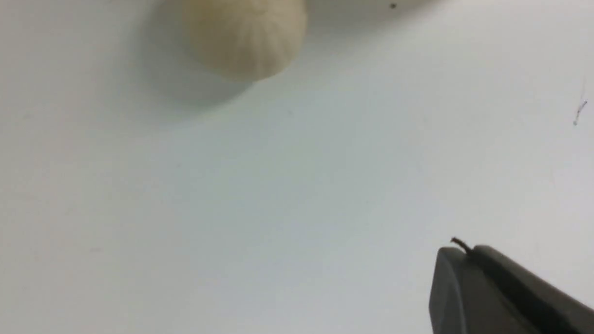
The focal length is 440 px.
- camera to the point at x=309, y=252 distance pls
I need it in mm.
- 226 mm
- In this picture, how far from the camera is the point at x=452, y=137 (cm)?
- 24.5 cm
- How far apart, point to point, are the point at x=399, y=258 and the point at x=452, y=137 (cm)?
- 7.3 cm
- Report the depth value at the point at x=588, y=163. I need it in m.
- 0.275 m
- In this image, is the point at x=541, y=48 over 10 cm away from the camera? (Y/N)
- Y
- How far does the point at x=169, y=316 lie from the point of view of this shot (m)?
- 0.209 m
